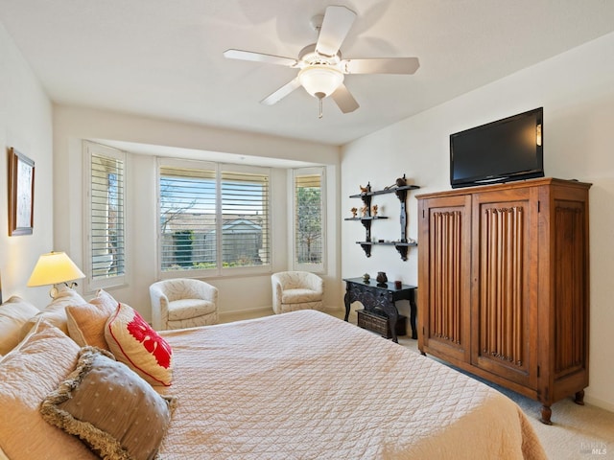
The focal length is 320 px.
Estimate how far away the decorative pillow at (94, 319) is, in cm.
156.5
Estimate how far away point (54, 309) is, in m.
1.703
